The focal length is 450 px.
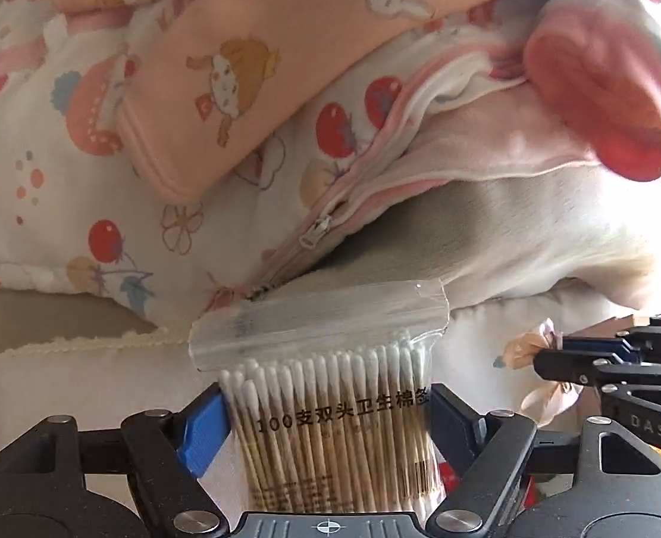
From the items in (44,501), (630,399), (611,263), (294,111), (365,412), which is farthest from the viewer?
(611,263)

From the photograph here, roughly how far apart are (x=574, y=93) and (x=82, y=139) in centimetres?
30.2

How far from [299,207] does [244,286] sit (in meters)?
0.07

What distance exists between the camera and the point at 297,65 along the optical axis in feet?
0.72

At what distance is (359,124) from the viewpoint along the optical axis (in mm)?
208

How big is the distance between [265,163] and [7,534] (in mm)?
225

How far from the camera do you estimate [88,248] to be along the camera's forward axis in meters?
0.29

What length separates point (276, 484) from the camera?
127 mm

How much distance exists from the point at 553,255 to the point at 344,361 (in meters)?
0.18

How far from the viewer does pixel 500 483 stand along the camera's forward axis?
0.07 metres

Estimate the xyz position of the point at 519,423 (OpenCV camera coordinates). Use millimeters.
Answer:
(45, 36, 94)

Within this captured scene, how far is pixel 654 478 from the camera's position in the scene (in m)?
0.06

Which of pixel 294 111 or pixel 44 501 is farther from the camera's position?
pixel 294 111

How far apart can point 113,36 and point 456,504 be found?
13.92 inches

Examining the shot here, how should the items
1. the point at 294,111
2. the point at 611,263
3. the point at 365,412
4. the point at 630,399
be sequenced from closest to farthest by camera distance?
the point at 365,412
the point at 630,399
the point at 294,111
the point at 611,263

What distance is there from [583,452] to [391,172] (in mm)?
159

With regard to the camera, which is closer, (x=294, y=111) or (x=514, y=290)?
(x=294, y=111)

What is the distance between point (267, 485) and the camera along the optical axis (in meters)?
0.13

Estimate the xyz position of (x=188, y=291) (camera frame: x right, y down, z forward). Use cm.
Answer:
(-9.9, 1.5, 30.0)

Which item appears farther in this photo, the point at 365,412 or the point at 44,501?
the point at 365,412

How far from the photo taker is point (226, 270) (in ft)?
0.94

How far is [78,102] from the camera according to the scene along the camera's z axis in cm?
26.9

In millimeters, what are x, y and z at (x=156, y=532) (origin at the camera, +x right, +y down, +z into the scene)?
(-29, 43, 60)
